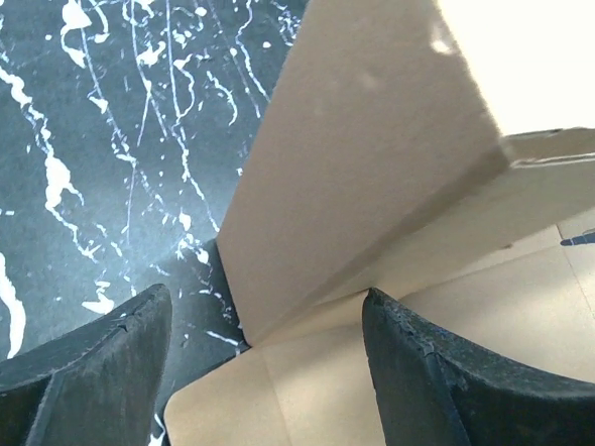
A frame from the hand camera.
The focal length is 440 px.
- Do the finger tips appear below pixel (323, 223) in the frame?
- Yes
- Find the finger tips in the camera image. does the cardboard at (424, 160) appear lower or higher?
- Higher
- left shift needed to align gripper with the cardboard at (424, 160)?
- No
